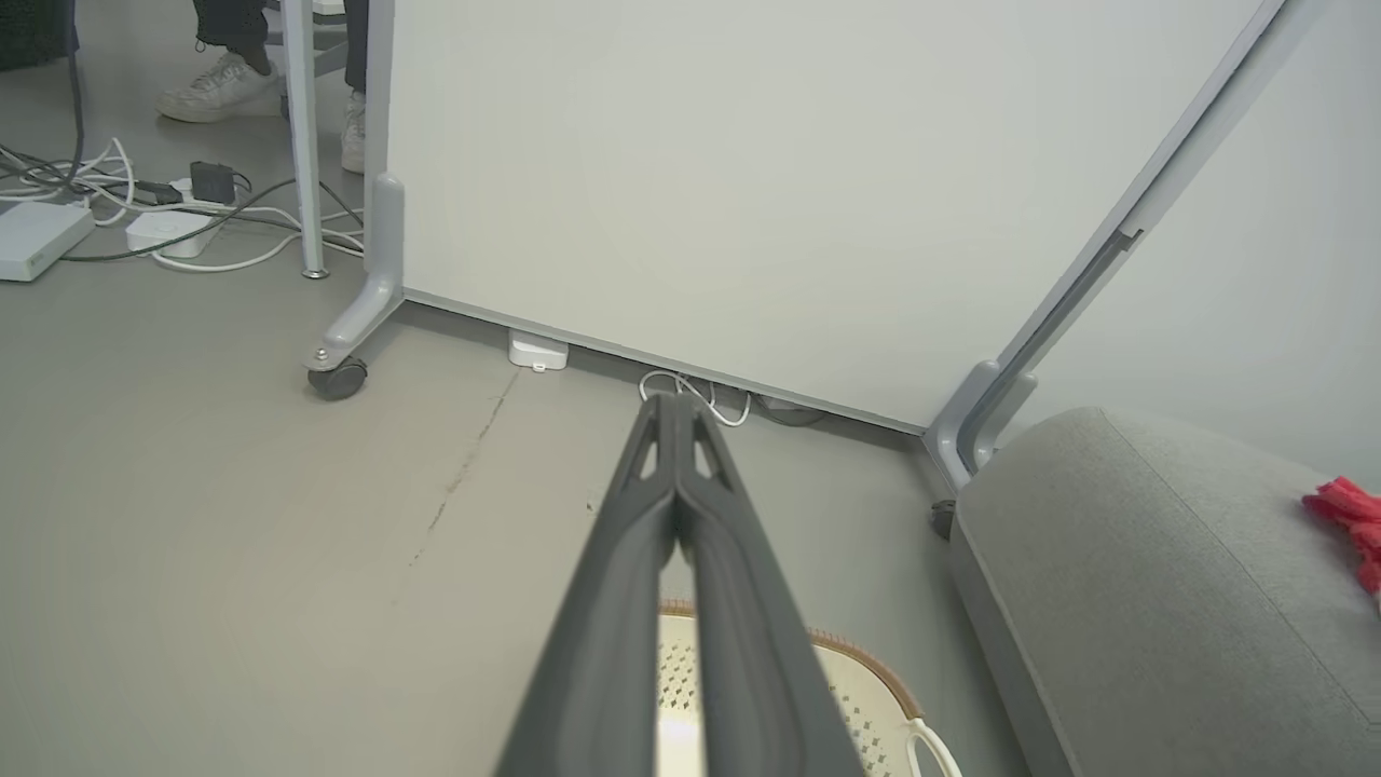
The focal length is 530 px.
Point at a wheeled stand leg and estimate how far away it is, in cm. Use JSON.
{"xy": [338, 370], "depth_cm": 67.4}
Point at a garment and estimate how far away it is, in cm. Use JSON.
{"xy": [218, 33], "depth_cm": 123.9}
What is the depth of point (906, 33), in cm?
61.1
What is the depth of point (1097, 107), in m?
0.653
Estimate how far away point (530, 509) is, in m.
0.650
